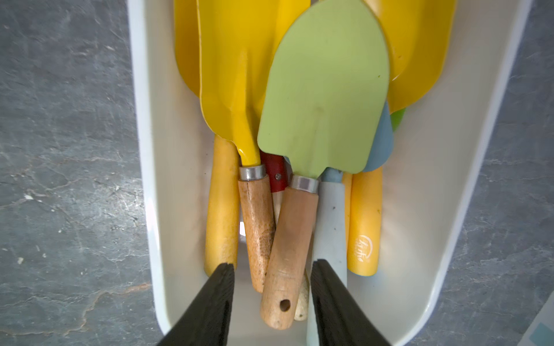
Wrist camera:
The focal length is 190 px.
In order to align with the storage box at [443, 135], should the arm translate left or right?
right
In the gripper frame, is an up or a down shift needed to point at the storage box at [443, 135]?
up
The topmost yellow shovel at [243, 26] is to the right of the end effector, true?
nope
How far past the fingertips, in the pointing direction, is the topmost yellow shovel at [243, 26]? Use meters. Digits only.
0.06
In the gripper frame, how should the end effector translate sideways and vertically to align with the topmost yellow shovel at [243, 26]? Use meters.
0.02 left, 0.10 up
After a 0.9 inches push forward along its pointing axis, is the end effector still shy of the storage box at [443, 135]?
yep
